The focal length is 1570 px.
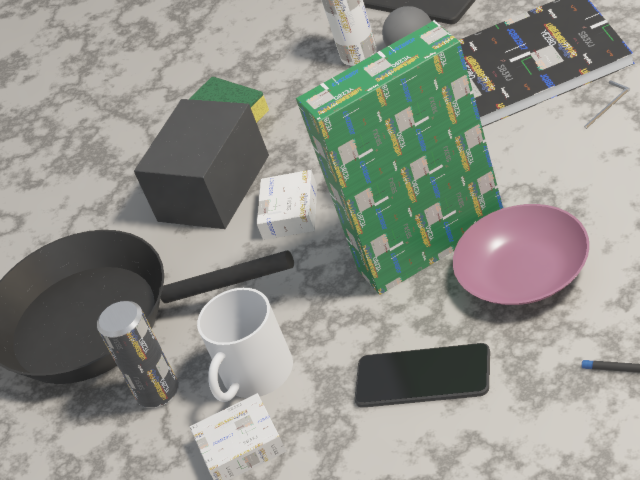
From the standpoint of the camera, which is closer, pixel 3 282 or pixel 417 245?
pixel 417 245

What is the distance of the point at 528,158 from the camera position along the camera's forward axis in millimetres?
1950

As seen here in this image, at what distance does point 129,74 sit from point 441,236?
671mm

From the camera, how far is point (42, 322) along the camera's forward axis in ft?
6.463

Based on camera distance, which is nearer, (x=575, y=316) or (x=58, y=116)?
(x=575, y=316)

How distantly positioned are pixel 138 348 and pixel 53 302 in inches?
11.02

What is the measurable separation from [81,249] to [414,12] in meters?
0.546

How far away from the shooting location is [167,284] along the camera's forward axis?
1898 mm

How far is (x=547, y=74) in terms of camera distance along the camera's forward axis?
202.5cm

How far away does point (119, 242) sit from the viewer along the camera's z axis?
1.993 meters

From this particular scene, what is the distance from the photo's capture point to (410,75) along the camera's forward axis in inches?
66.63

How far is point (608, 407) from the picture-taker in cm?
164.6

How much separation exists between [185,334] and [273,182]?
24.0cm

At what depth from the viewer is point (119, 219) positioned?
2079mm

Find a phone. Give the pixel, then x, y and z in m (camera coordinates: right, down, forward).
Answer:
[423,375], at (0.114, 0.149, 1.734)

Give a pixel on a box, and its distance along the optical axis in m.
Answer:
(403, 154), 1.749 m

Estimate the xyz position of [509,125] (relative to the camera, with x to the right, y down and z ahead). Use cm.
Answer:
(24.1, -14.6, 200.3)

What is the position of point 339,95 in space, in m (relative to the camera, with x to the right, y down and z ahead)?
(0.021, -0.155, 1.688)
